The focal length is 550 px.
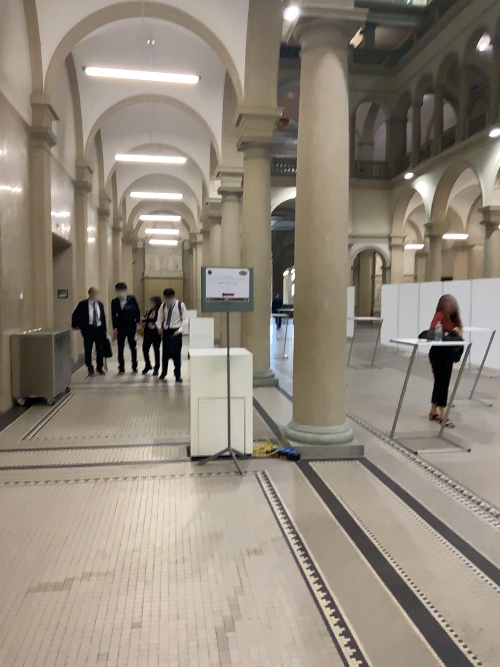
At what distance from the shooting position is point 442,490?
176 inches

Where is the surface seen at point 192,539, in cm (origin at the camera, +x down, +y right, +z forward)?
(135, -36, 351)

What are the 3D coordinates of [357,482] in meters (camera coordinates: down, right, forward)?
(1.30, 0.90, 4.63)

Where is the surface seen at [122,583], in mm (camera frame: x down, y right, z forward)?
(1384, -681, 2979)

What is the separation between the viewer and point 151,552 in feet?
11.0

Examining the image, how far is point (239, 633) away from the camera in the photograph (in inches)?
98.0

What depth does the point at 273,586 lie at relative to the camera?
9.69 feet

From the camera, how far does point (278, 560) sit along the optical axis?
10.7 feet

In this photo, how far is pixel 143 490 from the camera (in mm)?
4434

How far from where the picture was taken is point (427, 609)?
9.00ft

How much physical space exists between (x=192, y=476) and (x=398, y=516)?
5.90ft

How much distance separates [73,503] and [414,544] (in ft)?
7.93

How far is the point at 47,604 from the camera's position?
2764 mm

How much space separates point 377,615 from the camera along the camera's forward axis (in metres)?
2.70
